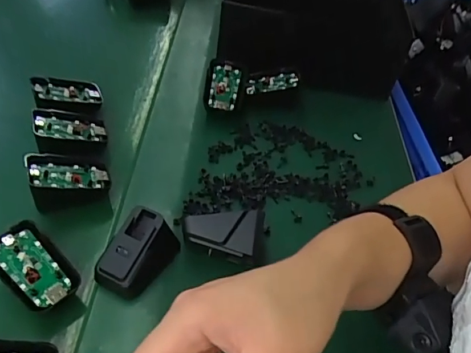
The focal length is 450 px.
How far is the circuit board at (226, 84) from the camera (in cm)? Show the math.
Endpoints: (228, 62), (220, 110)
Actual size ≈ 5.7 cm
Size in pixels = √((228 - 220)² + (110 - 62)²) = 49 px
Distance from the camera = focal length × actual size / size in pixels = 450 × 5.7 / 49 = 52.3 cm
